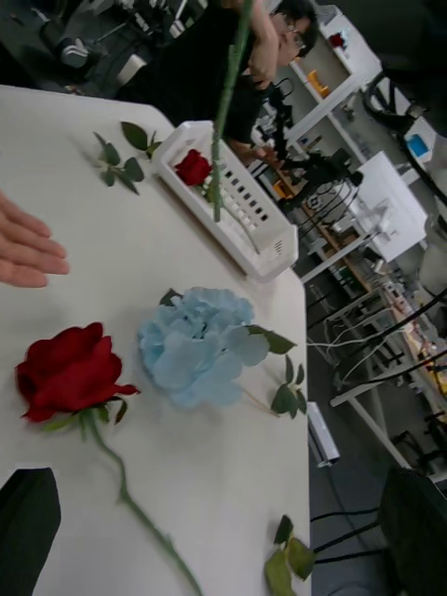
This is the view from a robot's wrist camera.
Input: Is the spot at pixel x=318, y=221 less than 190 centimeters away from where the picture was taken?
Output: no
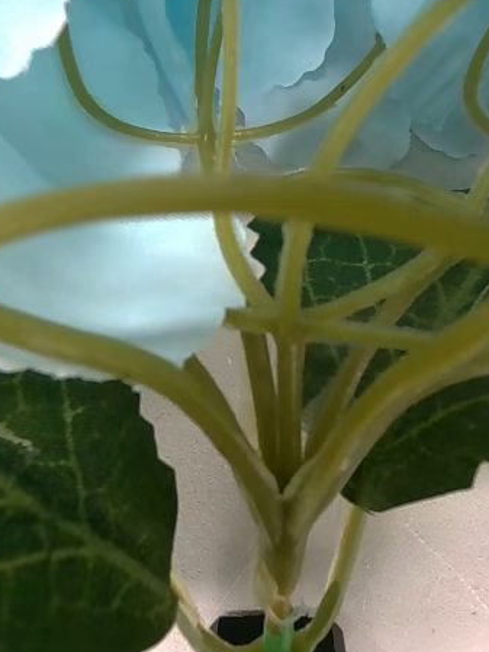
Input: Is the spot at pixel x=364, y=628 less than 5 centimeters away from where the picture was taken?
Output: no
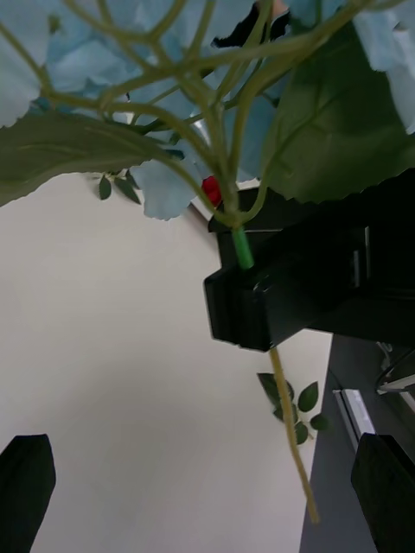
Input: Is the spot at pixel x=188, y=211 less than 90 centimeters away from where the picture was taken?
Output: yes
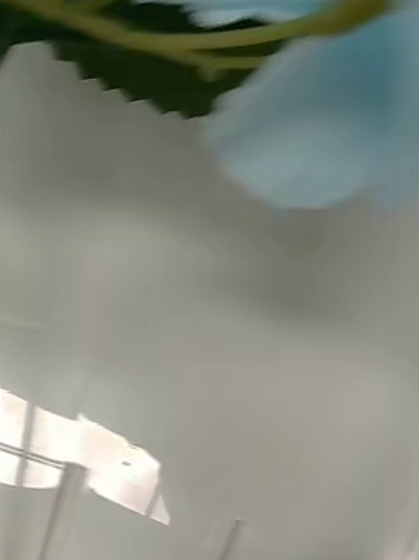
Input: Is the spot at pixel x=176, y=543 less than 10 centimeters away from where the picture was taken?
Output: no
